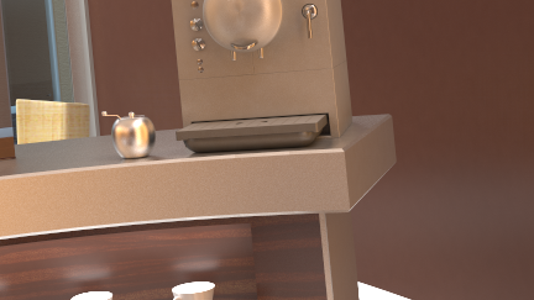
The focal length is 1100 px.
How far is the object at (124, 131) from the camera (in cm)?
185.3
